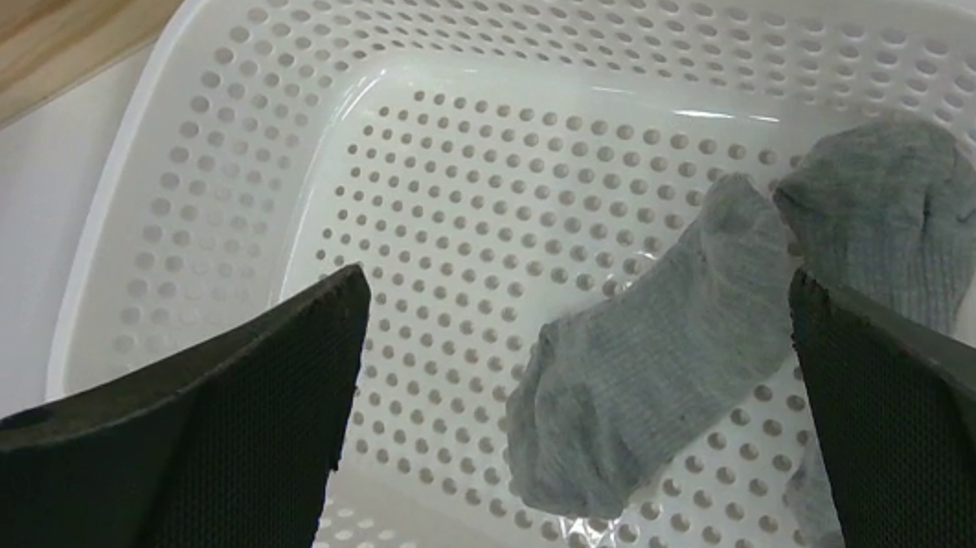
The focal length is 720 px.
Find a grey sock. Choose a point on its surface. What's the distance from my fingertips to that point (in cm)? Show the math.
Where the fingertips would meet: at (575, 282), depth ≈ 14.9 cm
Grey sock: at (627, 377), depth ≈ 25.4 cm
Forward = object depth − fingertip depth = 25.4 − 14.9 = 10.5 cm
Right of the fingertips ≈ 1.7 cm
Down from the fingertips ≈ 4.9 cm
Distance = √(forward² + right² + down²) = √(10.5² + 1.7² + 4.9²) = 11.7 cm
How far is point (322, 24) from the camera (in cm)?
32.0
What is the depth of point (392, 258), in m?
0.328
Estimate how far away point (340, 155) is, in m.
0.352
